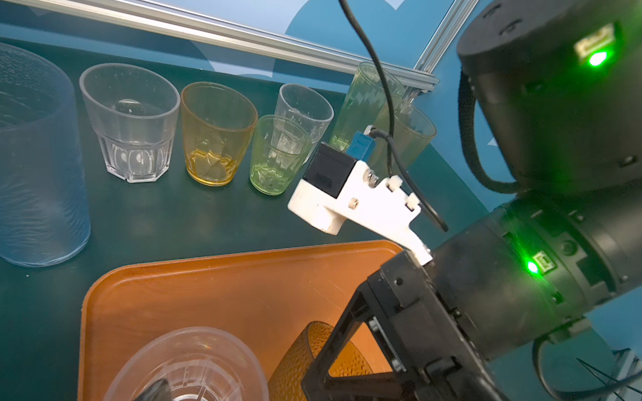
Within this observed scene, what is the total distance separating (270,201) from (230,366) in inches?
9.05

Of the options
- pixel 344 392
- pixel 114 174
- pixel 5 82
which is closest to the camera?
pixel 344 392

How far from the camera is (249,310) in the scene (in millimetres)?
275

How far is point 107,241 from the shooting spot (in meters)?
0.265

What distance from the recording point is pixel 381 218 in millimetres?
162

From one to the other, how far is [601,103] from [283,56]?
53.5 centimetres

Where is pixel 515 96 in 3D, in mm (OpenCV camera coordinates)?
(61, -30, 93)

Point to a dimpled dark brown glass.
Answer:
(289,399)

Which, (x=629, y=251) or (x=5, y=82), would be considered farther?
(x=5, y=82)

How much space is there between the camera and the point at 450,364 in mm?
112

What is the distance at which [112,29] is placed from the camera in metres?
0.436

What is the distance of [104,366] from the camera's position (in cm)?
20.2

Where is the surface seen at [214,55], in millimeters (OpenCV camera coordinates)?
(-192, -239, 528)

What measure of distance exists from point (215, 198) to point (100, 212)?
11.5 centimetres

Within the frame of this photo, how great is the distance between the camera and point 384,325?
0.132 metres

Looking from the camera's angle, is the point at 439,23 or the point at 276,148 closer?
the point at 276,148

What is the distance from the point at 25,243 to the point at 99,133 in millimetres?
113

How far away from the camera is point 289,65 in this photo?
0.613 metres
